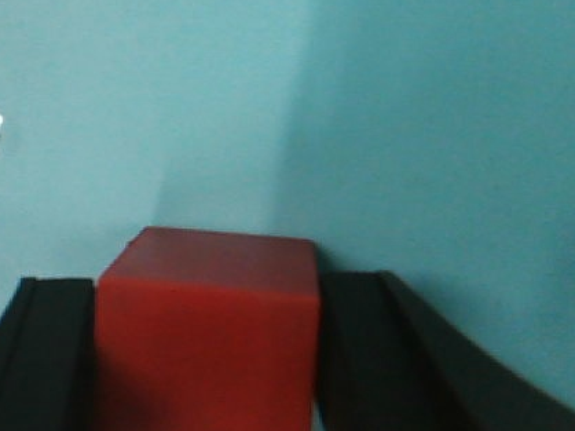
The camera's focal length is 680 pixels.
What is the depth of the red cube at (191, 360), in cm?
10.0
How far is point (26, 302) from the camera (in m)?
0.105
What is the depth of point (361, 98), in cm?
14.0
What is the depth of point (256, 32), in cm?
14.3
